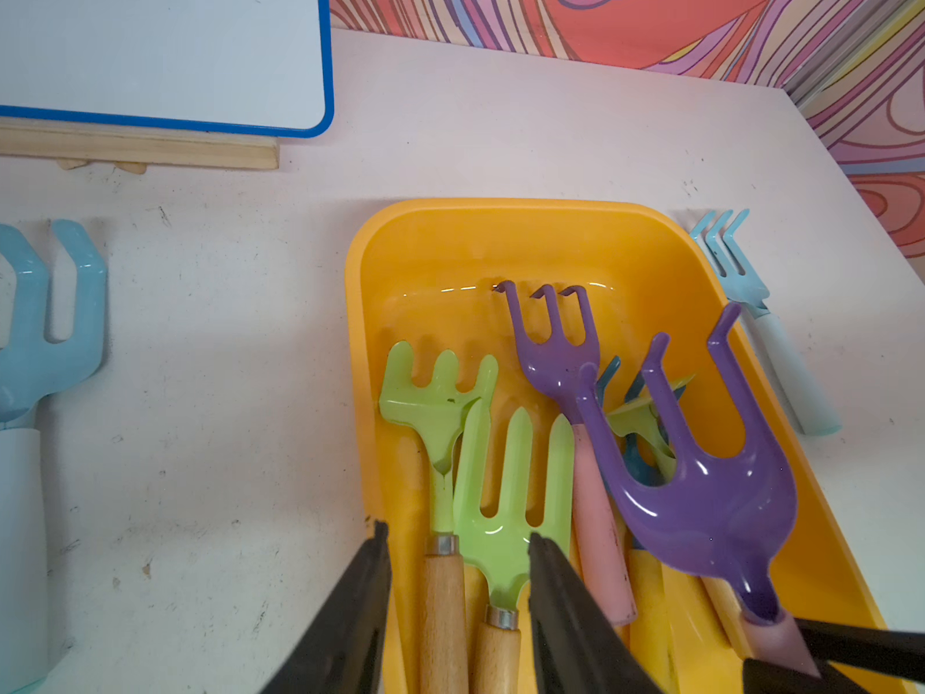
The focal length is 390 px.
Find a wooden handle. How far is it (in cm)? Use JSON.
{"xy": [498, 642], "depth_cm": 20.3}
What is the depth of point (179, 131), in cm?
23.6
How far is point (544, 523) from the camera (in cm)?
23.9
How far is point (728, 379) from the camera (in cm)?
17.5
